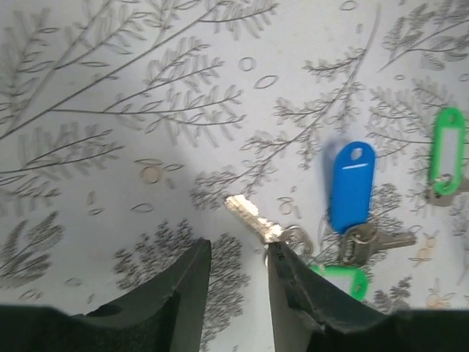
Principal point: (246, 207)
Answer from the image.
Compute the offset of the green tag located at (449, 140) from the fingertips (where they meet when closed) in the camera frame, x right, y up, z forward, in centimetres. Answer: (11.8, 5.6, 4.2)
